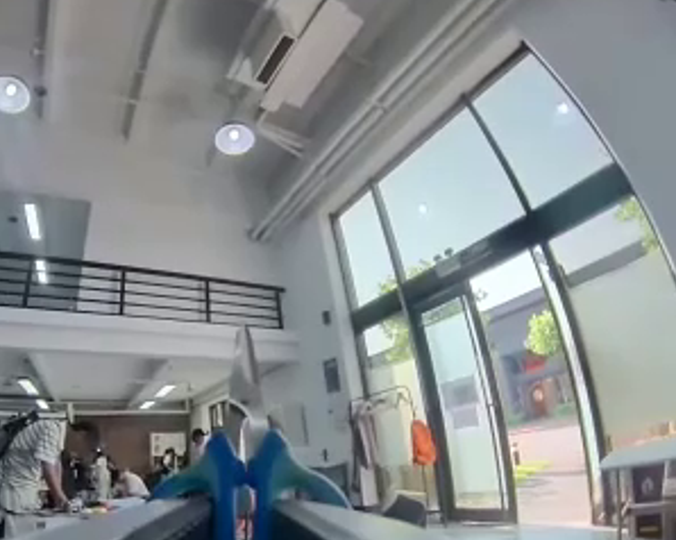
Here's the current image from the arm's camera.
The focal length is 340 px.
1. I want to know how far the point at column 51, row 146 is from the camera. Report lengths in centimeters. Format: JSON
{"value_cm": 430}
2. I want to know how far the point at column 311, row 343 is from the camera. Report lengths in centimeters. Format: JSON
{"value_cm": 492}
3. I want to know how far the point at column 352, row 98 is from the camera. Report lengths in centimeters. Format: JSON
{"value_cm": 485}
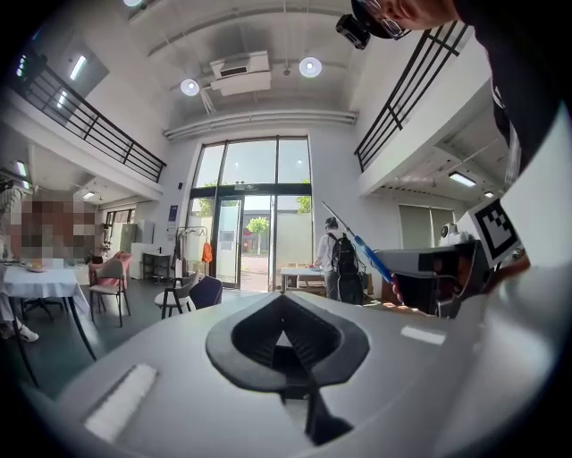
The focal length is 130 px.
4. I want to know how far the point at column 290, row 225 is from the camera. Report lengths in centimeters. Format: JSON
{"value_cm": 337}
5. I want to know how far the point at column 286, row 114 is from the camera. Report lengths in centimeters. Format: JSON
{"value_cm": 326}
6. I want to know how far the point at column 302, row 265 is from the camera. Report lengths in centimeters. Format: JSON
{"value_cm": 320}
